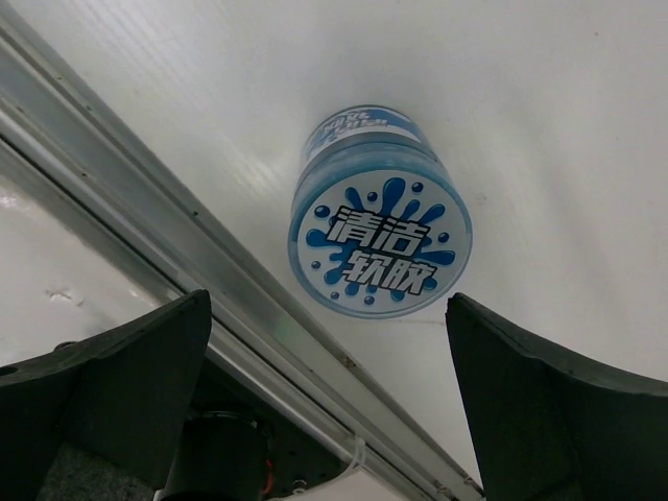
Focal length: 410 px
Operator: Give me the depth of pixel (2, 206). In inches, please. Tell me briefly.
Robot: The z-distance from the camera to pixel (2, 206) is 7.7 in.
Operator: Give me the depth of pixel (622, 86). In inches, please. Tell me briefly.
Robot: The z-distance from the camera to pixel (622, 86) is 7.1 in.
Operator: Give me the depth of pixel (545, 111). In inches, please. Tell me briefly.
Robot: The z-distance from the camera to pixel (545, 111) is 7.3 in.
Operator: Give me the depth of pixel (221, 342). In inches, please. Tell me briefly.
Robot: The z-distance from the camera to pixel (221, 342) is 10.3 in.
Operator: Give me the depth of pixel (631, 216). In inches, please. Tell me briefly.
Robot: The z-distance from the camera to pixel (631, 216) is 8.5 in.
